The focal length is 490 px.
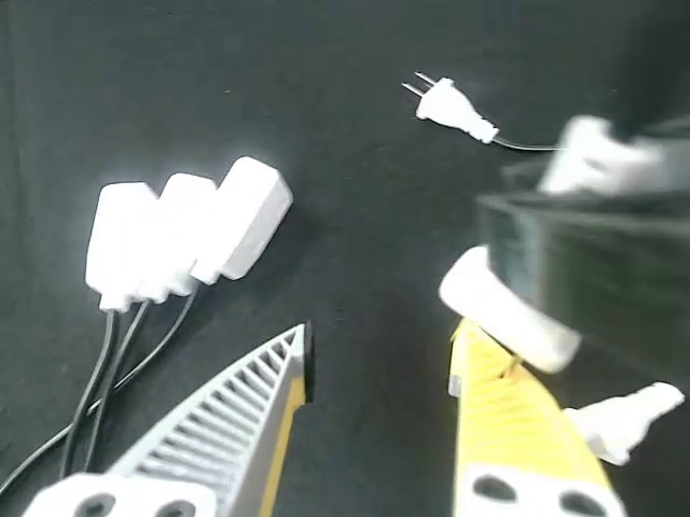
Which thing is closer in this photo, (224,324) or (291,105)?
(224,324)

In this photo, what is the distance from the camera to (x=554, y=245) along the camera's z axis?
0.075 m

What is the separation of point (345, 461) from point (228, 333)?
0.076 metres

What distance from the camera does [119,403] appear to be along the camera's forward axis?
21.3 centimetres

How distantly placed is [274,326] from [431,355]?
0.232 ft

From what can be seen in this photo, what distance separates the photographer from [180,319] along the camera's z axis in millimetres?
226

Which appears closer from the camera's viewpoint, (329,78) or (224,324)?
(224,324)

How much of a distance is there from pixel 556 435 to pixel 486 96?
0.753ft

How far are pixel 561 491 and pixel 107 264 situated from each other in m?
0.197

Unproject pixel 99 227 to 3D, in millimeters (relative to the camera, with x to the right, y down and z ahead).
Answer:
(-106, -11, 223)

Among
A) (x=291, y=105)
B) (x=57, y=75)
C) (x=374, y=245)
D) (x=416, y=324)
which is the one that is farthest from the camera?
(x=57, y=75)

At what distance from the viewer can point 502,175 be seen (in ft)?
0.818

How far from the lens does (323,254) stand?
0.238 metres

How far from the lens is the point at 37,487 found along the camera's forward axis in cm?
20.0

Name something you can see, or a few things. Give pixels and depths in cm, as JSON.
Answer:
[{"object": "held plug", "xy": [497, 311], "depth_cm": 10.0}, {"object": "sockets", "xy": [182, 232], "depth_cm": 22.0}]

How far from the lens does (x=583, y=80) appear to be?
0.902 feet

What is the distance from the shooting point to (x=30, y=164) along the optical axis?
0.285 meters

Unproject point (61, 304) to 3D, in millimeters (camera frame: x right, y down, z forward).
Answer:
(-131, 25, 239)
